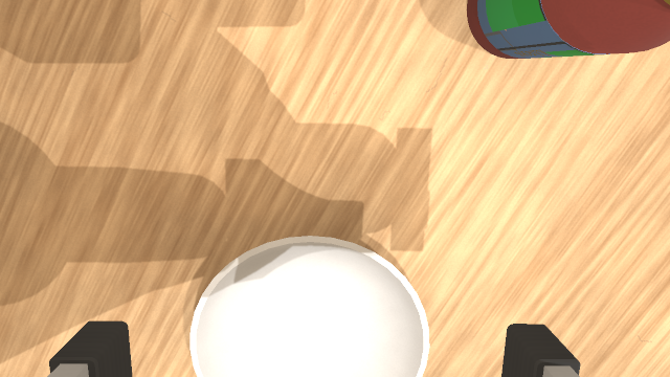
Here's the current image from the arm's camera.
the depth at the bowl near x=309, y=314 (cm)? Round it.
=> The estimated depth of the bowl near x=309, y=314 from the camera is 24 centimeters.
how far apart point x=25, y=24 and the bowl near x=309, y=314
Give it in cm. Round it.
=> The estimated distance from the bowl near x=309, y=314 to point x=25, y=24 is 19 centimeters.
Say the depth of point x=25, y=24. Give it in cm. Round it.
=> The depth of point x=25, y=24 is 20 centimeters.
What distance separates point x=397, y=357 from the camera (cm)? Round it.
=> Point x=397, y=357 is at a depth of 24 centimeters.
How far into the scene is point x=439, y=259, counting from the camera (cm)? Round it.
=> Point x=439, y=259 lies at roughly 24 centimeters from the camera.
